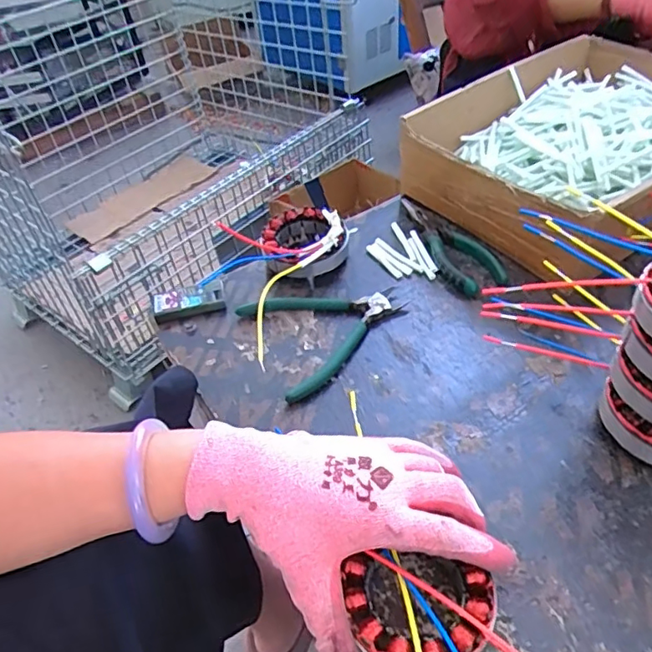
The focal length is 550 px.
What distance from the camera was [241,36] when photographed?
1.393 metres

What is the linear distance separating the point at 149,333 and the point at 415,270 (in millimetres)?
719

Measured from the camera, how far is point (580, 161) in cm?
56.0

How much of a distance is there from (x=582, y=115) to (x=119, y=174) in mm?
1429

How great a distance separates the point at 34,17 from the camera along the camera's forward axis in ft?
6.188

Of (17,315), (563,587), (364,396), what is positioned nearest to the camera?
(563,587)

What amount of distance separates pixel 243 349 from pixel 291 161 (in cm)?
84.4

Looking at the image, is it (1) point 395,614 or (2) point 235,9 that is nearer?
(1) point 395,614

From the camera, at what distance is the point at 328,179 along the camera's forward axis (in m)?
1.201

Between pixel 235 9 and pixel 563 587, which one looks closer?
pixel 563 587

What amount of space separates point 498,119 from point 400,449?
0.457 m

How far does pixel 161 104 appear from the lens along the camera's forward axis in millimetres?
1856

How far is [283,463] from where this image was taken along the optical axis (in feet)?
0.986

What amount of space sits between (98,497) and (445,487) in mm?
194

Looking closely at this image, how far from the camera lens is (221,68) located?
169.4 cm

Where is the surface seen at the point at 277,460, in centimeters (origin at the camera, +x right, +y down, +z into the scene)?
(-2.6, 7.3, 30.2)

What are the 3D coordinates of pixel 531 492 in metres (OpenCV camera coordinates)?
(0.140, 0.114, 0.376)

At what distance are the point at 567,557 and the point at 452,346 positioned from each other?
186 mm

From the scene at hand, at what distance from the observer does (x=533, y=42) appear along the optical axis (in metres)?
0.808

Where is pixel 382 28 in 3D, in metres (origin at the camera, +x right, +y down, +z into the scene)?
(0.195, -1.028, 1.909)

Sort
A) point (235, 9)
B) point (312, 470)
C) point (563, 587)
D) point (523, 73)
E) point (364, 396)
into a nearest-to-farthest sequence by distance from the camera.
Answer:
point (312, 470) → point (563, 587) → point (364, 396) → point (523, 73) → point (235, 9)

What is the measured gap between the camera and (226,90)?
1706mm

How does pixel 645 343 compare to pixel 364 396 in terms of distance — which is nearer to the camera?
pixel 645 343
